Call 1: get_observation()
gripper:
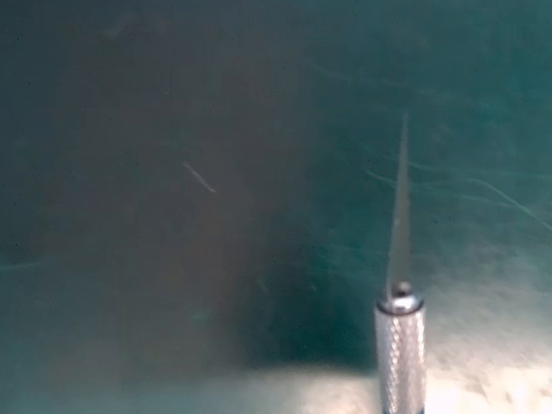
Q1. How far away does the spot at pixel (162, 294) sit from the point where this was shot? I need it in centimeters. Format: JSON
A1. {"value_cm": 11.8}

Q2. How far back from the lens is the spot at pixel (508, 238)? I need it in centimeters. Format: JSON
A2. {"value_cm": 10.1}

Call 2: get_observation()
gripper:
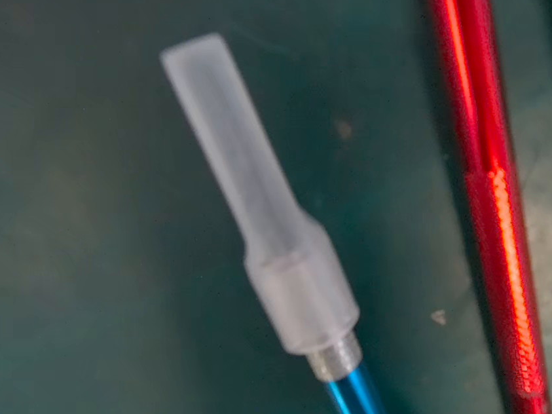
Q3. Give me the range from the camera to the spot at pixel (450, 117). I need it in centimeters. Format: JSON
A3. {"value_cm": 6.0}

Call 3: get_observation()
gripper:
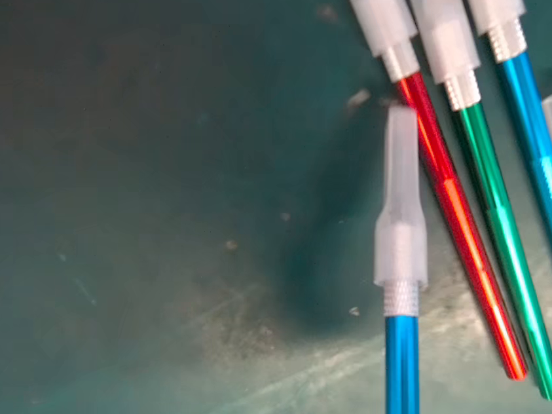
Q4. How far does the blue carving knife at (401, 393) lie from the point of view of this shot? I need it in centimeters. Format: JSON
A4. {"value_cm": 8.5}

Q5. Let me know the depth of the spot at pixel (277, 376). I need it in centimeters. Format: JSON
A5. {"value_cm": 14.2}

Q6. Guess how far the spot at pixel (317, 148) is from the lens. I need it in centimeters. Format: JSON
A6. {"value_cm": 12.4}

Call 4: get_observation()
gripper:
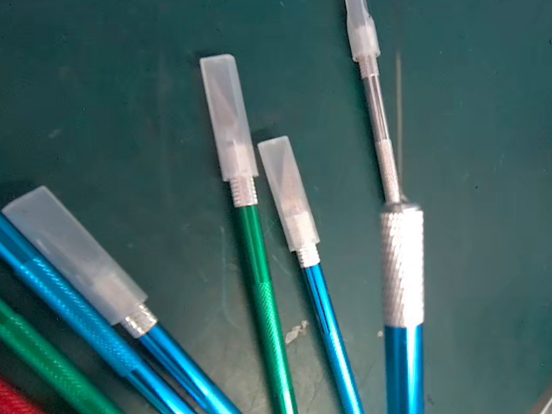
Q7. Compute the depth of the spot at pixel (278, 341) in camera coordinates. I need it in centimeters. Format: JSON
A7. {"value_cm": 16.6}

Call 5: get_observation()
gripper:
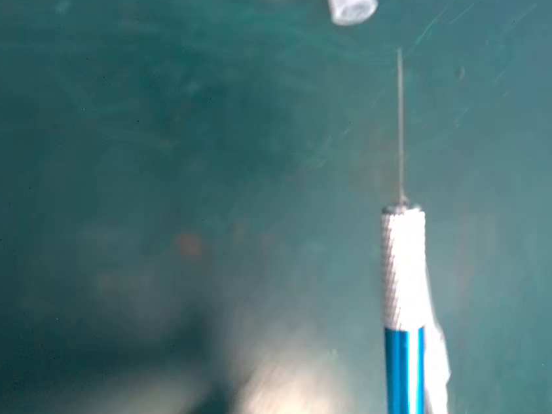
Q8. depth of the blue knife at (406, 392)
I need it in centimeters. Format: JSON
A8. {"value_cm": 7.8}

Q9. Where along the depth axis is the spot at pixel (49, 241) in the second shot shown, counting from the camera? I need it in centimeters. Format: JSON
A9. {"value_cm": 7.9}

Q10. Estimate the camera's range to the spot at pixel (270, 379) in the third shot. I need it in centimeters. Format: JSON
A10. {"value_cm": 14.3}

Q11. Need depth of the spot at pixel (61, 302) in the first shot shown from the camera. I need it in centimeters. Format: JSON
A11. {"value_cm": 12.2}

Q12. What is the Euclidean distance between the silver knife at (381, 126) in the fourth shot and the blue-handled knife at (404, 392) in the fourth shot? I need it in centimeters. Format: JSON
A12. {"value_cm": 13.7}

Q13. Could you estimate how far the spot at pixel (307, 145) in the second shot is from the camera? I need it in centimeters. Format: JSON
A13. {"value_cm": 6.6}

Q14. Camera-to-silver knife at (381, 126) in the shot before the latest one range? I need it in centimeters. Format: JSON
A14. {"value_cm": 19.7}

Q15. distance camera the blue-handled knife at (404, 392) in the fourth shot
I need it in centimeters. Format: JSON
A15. {"value_cm": 8.0}

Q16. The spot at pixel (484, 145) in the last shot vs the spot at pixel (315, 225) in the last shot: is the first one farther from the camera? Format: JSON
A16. {"value": true}

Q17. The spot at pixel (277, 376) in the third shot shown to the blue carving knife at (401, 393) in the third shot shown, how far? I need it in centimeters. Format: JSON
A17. {"value_cm": 6.3}

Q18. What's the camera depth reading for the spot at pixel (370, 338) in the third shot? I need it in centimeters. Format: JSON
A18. {"value_cm": 13.5}

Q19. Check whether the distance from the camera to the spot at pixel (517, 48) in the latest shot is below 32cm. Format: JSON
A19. {"value": true}

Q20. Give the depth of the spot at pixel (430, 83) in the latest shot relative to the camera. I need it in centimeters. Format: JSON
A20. {"value_cm": 14.9}

